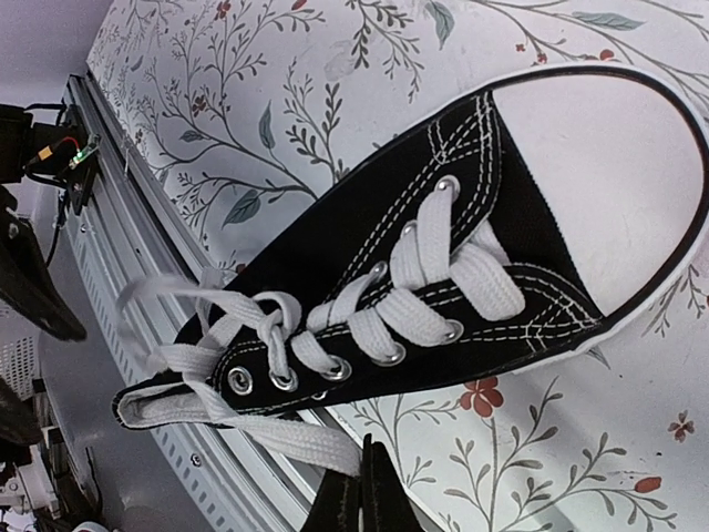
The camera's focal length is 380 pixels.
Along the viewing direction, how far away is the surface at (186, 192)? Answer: approximately 22.9 cm
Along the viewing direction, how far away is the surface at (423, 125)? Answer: approximately 11.5 cm
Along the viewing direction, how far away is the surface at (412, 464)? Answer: approximately 14.7 cm
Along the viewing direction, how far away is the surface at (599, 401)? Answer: approximately 10.9 cm
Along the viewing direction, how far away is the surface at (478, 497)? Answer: approximately 13.1 cm
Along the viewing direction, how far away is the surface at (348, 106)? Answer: approximately 16.3 cm
